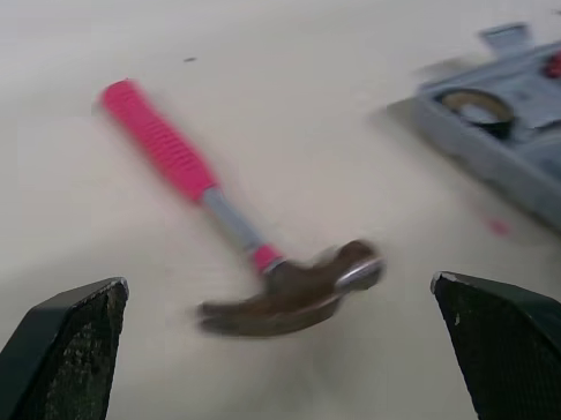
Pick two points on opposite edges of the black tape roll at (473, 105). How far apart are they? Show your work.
Physical span ≈ 3.9 cm
Edges: (447, 91), (513, 126)
Apparent span = √((513 - 447)² + (126 - 91)²) = 75 px
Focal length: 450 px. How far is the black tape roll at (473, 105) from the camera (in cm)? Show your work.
Depth = focal length · physical span / apparent span = 450 · 3.9 / 75 = 23.4 cm
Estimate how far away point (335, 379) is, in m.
0.145
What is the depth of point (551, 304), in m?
0.074
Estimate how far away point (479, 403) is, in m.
0.086
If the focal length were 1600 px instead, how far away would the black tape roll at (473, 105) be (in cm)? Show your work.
Depth = focal length · physical span / apparent span = 1600 · 3.9 / 75 = 83.2 cm
